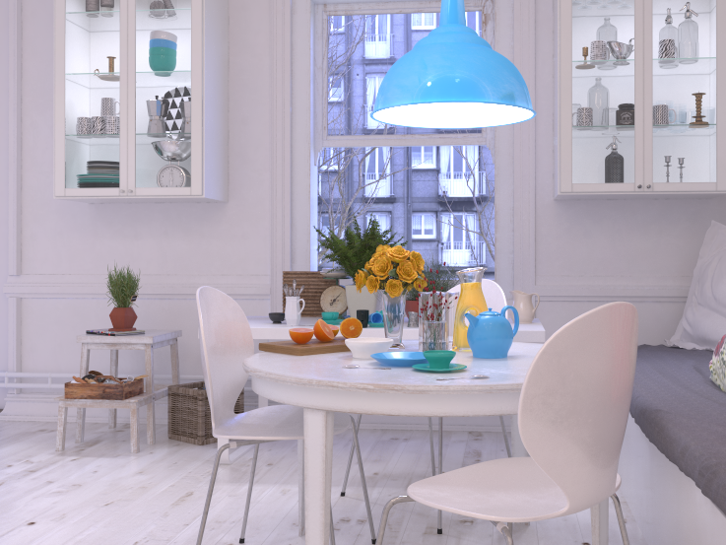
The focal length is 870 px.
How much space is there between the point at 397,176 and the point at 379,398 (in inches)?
242

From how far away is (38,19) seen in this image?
5083 mm

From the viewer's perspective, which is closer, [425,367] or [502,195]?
[425,367]

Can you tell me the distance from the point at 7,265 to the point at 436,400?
3857 mm

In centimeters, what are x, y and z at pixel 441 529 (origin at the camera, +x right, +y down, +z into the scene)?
(27, 86, 295)

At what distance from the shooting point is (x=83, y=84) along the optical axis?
15.2 feet

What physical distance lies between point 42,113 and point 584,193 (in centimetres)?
309

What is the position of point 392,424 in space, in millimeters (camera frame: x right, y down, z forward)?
(161, 818, 4732)

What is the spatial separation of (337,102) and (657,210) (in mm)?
1864

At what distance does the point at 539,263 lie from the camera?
465 cm

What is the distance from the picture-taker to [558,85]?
13.9 ft

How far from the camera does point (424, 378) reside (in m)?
2.16

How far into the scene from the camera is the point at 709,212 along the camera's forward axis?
450cm

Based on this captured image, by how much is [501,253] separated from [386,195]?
3525 mm

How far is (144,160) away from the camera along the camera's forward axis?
4.58 metres

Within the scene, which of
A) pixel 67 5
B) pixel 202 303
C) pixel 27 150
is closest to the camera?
pixel 202 303

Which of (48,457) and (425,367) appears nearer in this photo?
(425,367)

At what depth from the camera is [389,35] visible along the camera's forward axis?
193 inches

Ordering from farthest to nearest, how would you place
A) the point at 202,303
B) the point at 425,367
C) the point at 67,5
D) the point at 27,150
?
the point at 27,150 → the point at 67,5 → the point at 202,303 → the point at 425,367

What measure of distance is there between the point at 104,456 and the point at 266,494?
3.50 ft

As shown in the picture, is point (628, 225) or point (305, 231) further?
point (305, 231)

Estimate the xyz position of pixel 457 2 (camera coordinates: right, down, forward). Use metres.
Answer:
(0.32, -0.92, 2.93)

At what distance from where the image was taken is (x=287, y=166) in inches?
192
